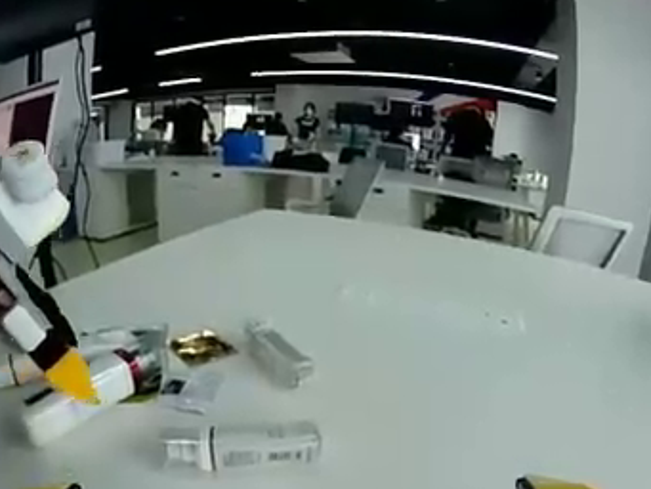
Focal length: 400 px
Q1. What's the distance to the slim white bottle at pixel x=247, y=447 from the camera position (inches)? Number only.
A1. 10.4

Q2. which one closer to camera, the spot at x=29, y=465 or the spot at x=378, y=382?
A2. spot at x=29, y=465

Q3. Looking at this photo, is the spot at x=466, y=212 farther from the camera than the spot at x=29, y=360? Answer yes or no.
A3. yes

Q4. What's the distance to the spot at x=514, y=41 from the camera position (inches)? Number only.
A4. 171.7

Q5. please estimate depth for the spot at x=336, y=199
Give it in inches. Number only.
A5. 94.4

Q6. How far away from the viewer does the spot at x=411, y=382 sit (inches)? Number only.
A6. 16.0

